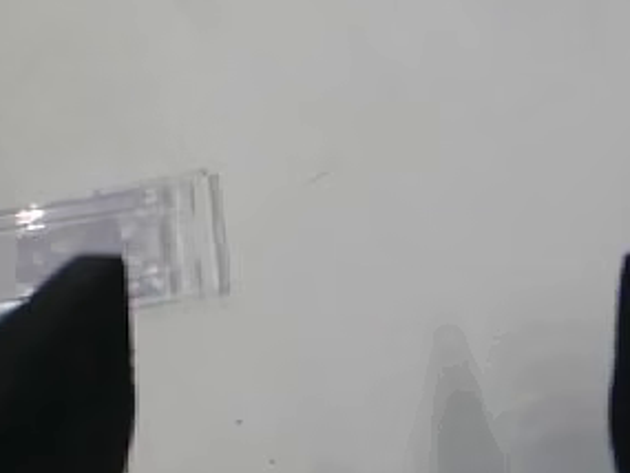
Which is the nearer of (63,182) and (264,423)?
(264,423)

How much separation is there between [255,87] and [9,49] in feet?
0.271

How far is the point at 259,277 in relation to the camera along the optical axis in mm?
336

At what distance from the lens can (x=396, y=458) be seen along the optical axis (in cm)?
32.1

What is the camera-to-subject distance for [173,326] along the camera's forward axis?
33.4 cm

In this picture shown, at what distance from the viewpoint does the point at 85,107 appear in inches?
13.90

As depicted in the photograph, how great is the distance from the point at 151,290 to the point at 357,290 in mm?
63

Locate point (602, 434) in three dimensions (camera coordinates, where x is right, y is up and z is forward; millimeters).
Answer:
(84, -57, 319)

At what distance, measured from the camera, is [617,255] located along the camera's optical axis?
0.332 metres

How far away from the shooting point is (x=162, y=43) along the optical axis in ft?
1.173

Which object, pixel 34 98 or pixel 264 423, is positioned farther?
pixel 34 98

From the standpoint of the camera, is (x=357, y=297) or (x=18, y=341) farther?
(x=357, y=297)

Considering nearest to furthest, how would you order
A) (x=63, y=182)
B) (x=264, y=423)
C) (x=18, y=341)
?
(x=18, y=341) < (x=264, y=423) < (x=63, y=182)

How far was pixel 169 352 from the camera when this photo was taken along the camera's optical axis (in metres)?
0.332

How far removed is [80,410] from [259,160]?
0.242 metres

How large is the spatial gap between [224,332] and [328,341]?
0.103 ft

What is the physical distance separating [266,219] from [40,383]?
24.5 centimetres

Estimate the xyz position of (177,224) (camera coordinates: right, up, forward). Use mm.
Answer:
(-43, 4, 342)

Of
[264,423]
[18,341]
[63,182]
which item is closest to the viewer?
[18,341]

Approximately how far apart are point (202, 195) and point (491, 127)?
0.095m

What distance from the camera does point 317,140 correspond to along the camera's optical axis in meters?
0.346

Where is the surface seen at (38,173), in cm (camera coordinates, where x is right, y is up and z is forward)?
(-8.7, 2.0, 34.8)

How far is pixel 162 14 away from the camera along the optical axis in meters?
0.360
